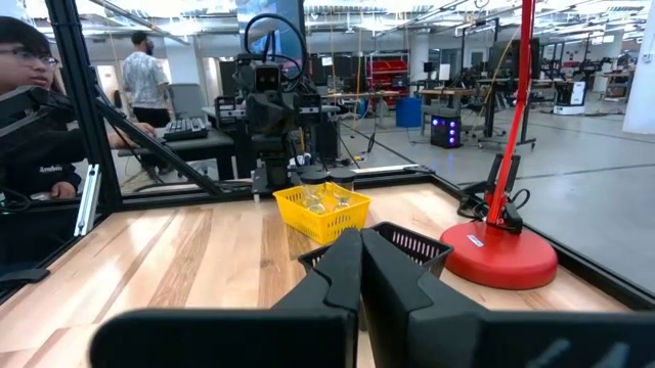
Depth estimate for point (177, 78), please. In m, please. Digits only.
4.03
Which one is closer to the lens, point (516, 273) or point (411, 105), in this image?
point (516, 273)
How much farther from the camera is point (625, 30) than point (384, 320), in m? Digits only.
4.50
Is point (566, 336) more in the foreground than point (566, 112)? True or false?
True.
